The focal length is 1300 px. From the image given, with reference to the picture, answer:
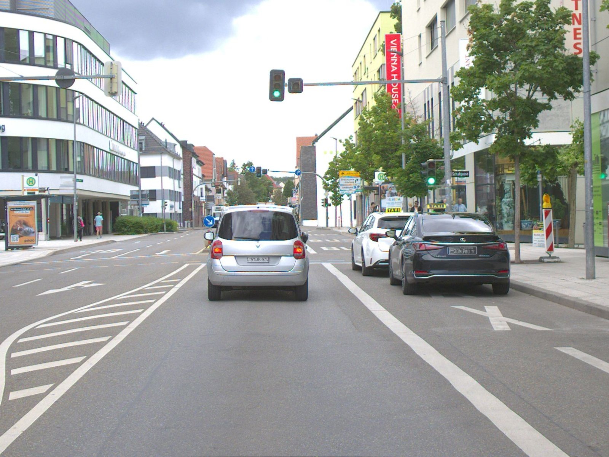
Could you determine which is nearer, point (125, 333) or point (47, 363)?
point (47, 363)

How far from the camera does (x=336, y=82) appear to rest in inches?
1703

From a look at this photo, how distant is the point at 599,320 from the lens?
58.2 feet

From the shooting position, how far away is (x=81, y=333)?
15.3 metres

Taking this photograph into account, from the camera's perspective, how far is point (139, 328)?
15817 mm

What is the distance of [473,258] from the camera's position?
72.0 ft

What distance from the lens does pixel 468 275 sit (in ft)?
72.2

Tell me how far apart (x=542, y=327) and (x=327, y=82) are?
2732cm

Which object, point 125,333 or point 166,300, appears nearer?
point 125,333

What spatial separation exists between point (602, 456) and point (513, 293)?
49.5 feet

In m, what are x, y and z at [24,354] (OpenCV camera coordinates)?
(-2.84, 1.27, 13.19)

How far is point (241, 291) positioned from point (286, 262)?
3.45 ft

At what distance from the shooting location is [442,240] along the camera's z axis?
22211 millimetres

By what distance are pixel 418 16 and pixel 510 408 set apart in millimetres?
69827

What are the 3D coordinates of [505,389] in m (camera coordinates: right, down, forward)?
(1.67, 1.33, 10.90)

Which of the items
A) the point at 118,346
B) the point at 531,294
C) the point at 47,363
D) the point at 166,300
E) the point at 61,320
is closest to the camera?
the point at 47,363

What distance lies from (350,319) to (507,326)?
2141 mm

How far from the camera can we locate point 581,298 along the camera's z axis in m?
20.3

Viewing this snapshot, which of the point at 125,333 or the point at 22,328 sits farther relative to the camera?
the point at 22,328

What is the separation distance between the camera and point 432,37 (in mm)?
72607

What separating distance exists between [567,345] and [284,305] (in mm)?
6349

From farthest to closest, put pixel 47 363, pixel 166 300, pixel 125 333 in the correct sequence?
pixel 166 300, pixel 125 333, pixel 47 363

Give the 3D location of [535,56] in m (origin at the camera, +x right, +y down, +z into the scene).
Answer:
(5.41, -4.00, 30.58)
